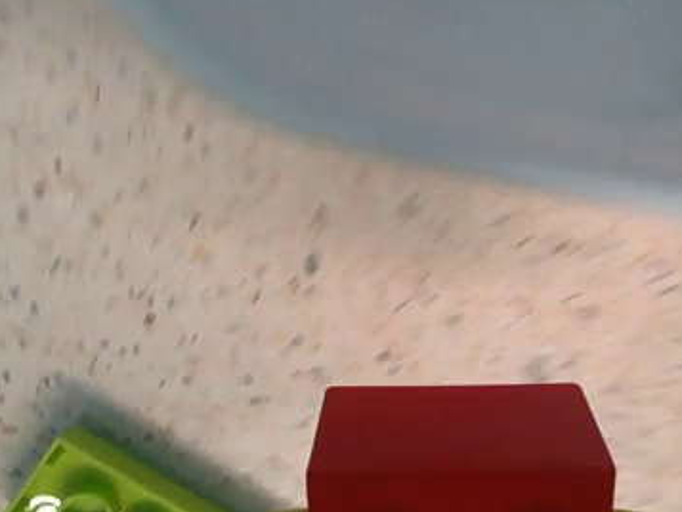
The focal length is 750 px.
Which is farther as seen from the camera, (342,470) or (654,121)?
(654,121)

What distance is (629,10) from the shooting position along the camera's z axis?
0.171 metres

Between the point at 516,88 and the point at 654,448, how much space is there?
10.2 centimetres

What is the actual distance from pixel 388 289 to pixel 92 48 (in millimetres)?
87

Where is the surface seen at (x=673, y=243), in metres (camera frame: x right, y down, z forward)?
(0.085, -0.003, 0.181)

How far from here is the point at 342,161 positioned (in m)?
0.180

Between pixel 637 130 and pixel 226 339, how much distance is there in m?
0.113

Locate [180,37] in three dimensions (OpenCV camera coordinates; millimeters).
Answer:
(-23, -32, 114)

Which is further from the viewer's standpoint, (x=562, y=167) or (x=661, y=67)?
(x=661, y=67)

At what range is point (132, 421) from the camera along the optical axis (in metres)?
0.191

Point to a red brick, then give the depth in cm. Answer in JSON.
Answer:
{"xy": [459, 495], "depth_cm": 7.3}

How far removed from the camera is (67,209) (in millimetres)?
183

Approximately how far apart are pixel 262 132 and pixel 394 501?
12.1 centimetres

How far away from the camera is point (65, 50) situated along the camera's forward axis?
0.178m

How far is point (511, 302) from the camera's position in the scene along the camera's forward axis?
18.5 centimetres

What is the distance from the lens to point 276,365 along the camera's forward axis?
0.188 m

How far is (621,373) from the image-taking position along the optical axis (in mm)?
187

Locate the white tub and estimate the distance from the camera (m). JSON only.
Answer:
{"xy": [602, 18], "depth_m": 0.171}
